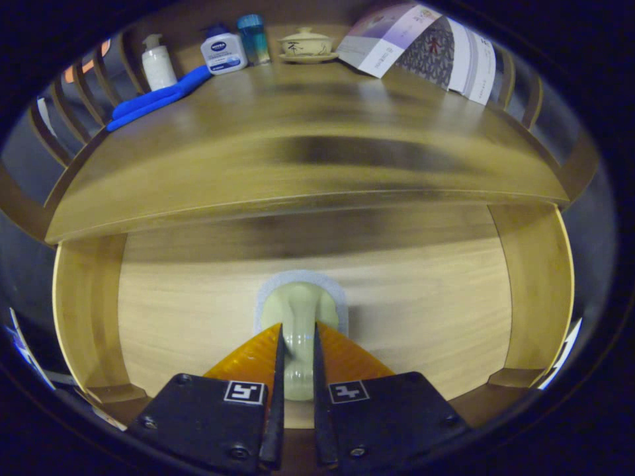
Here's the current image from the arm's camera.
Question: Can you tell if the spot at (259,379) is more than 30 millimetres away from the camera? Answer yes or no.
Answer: Yes.

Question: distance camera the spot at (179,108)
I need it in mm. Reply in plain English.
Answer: The camera's distance to the spot at (179,108) comes out to 136 millimetres.

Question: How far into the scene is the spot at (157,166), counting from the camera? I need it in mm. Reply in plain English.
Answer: The camera's distance to the spot at (157,166) comes out to 97 millimetres.

